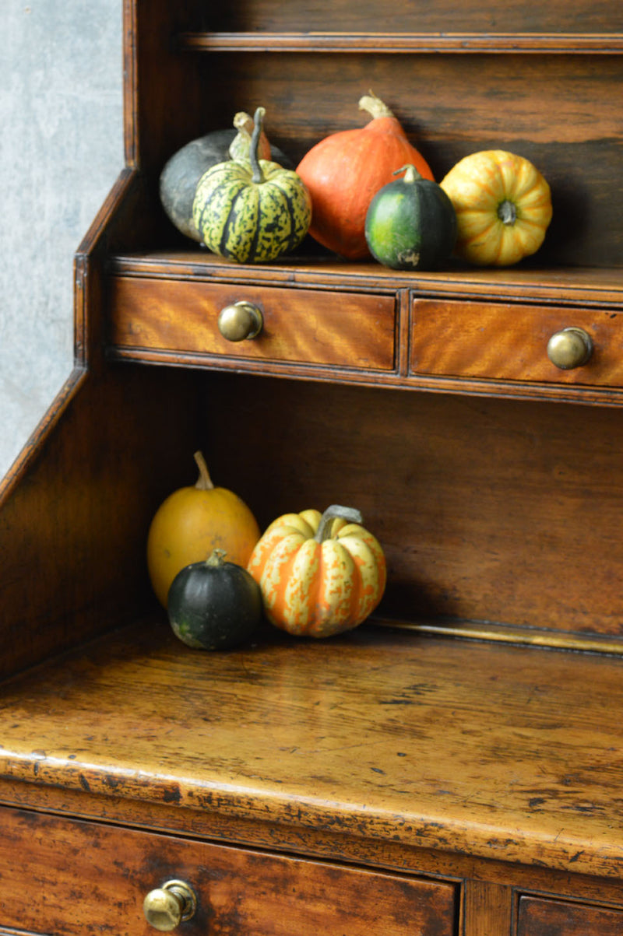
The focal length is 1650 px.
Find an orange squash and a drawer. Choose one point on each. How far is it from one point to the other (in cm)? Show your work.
Orange squash: at (354, 177), depth ≈ 161.9 cm
Drawer: at (279, 332), depth ≈ 157.2 cm
Gap in the image plane ≈ 17.2 cm
Depth gap = 161.9 - 157.2 = 4.7 cm
Distance = √(gap in the image plane² + depth gap²) = √(17.2² + 4.7²) = 17.8 cm
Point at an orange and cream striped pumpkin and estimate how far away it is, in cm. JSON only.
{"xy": [318, 571], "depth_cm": 167.0}
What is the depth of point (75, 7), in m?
1.826
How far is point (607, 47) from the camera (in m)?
1.584
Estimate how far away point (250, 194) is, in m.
1.557
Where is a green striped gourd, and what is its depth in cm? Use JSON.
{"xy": [251, 207], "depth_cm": 155.5}
